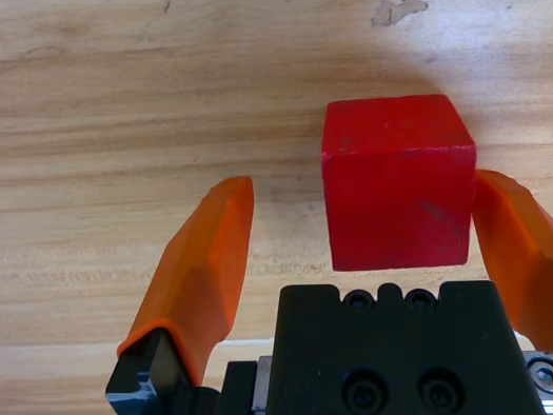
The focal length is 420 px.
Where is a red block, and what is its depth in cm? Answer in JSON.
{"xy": [398, 154], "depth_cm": 10.1}
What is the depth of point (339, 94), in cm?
14.0
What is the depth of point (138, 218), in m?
0.166
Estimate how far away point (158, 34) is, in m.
0.132
